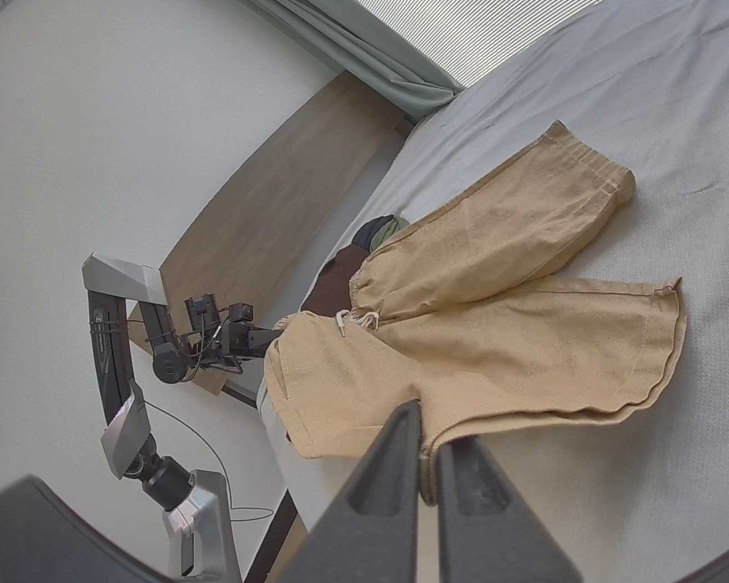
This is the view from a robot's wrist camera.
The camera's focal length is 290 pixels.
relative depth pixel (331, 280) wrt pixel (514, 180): 0.322 m
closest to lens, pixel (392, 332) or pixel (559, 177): pixel (559, 177)
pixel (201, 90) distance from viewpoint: 0.998 m
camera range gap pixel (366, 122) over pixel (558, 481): 1.097 m
